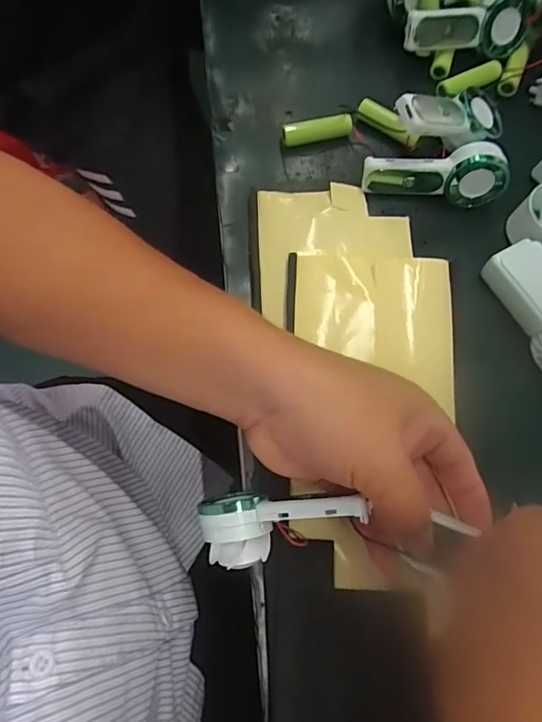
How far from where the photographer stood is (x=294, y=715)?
261mm

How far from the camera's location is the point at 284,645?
27.8cm

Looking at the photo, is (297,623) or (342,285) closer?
(297,623)

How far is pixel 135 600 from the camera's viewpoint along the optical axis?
0.274m

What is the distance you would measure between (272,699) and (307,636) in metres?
0.036

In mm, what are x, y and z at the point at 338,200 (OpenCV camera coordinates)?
(46, -110, 338)

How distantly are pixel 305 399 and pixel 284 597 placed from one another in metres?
0.144

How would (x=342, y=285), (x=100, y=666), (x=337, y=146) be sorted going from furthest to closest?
(x=337, y=146), (x=342, y=285), (x=100, y=666)

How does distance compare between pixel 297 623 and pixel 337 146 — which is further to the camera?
pixel 337 146

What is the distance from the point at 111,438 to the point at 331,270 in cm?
22.8

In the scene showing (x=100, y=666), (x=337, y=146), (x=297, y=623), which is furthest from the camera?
(x=337, y=146)

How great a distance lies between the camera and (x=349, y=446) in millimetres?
208

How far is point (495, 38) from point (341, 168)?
156mm

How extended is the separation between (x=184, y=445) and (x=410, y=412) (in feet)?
0.808

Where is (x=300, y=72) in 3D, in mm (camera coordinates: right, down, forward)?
(23, -224, 382)

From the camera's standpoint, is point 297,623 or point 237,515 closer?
point 237,515

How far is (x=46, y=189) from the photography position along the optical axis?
24.4cm

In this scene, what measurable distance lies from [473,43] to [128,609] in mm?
451

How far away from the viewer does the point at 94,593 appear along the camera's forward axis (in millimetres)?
255

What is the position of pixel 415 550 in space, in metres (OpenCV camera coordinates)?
(0.069, 0.090, 0.235)

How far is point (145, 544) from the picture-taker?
0.302 metres

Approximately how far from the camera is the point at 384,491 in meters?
0.211

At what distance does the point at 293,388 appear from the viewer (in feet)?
0.701
